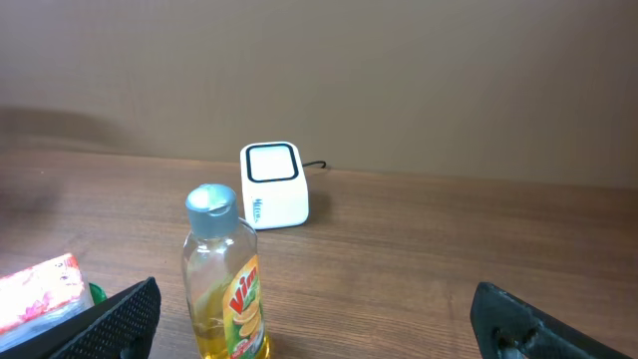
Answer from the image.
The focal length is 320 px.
How far is the spot at (363,197) located from the spot at (344,283), in inches? Tell me briefly.
=> Roughly 7.9 in.
Depth reading at the spot at (374,206), in inches? Tell me briefly.
=> About 20.0 in.
What's the depth to the spot at (265,283), in inches? Answer in a sentence.
=> That's 14.2 in.
Looking from the camera, how much further away is the spot at (307,211) than the spot at (344,283), in inches? Answer in a sentence.
=> It's 3.9 in farther away.
Quick one: depth of the spot at (363,197), in inches? Tell me briefly.
=> 21.1 in.
What's the depth of the spot at (172,52) in this frame, in inches? Answer in a sentence.
=> It's about 23.7 in away.
Would the spot at (227,298) be more than 6 in from the camera in this shot? Write 1 for yes and 0 for no.
=> 1
